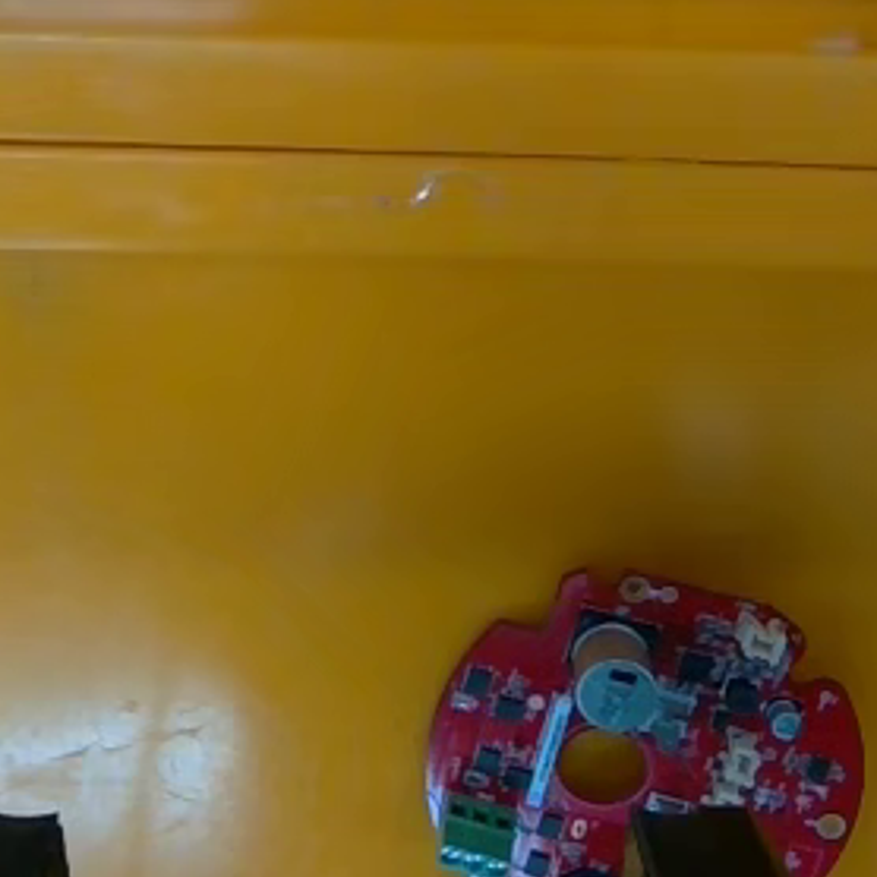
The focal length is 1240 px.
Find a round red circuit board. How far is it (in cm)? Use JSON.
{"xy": [692, 698], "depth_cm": 25.6}
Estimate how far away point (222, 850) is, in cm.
27.9
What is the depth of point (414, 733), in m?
0.27
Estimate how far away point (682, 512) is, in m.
0.26
